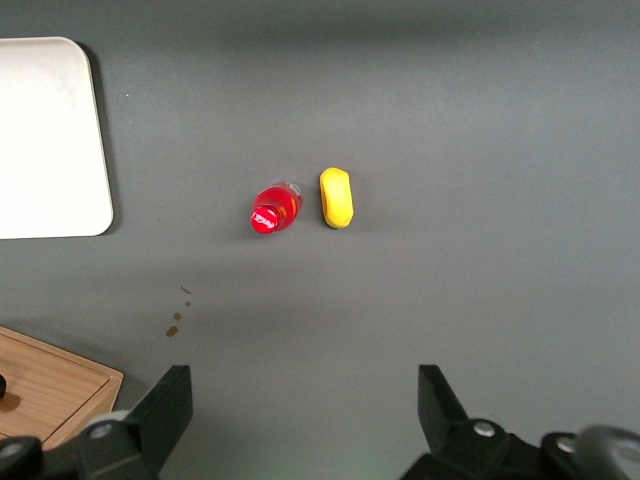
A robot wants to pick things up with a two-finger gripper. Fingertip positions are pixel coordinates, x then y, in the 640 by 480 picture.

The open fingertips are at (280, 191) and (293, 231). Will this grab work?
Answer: No

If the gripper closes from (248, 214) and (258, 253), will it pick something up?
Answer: No

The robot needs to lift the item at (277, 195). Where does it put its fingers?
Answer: [[266, 248], [272, 178]]

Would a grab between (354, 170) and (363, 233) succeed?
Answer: No

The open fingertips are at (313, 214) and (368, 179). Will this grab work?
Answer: No

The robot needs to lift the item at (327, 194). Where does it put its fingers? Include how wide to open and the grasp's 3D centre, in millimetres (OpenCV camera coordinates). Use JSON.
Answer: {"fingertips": [[326, 227], [347, 167]], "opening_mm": 88, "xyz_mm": [16, -59, 539]}

